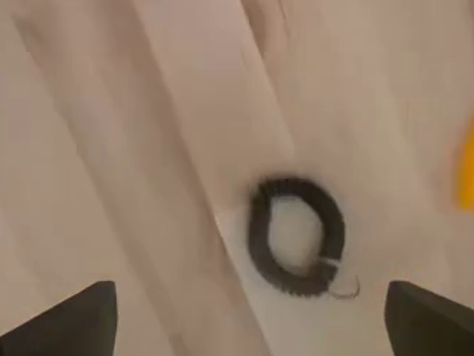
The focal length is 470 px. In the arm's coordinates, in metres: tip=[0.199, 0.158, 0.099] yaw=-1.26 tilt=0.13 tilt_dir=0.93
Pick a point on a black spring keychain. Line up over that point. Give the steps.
Black spring keychain: pixel (297, 238)
Where the gripper would land: (253, 200)
Error right in the image ≈ 0.022 m
Error up in the image ≈ -0.019 m
Image right, in the arm's axes = (cos(yaw), sin(yaw)) = (cos(-1.26), sin(-1.26)) = (0.306, -0.952)
Image up, in the arm's axes = (-sin(yaw), cos(yaw)) = (0.952, 0.306)
Move = error right * image right + error up * image up = 0.022 * (0.306, -0.952) + (-0.019) * (0.952, 0.306) = (-0.011, -0.027) m
New position = tip + move = (0.199, 0.158) + (-0.011, -0.027) = (0.188, 0.131) m
Distance to move = sqrt((-0.011)^2 + (-0.027)^2) = 0.029 m
Lined up before moving (within 0.02 m)? 0.029 >= 0.02, so no
